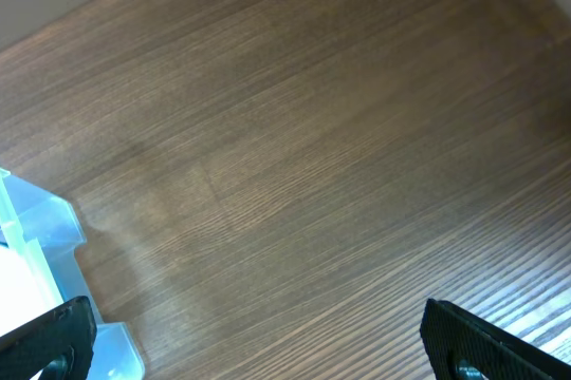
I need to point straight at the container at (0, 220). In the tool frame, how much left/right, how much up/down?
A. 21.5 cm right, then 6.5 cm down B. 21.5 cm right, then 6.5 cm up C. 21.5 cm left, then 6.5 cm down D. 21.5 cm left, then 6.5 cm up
C. 21.5 cm left, then 6.5 cm down
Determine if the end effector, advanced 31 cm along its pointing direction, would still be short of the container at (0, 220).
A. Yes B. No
B. No
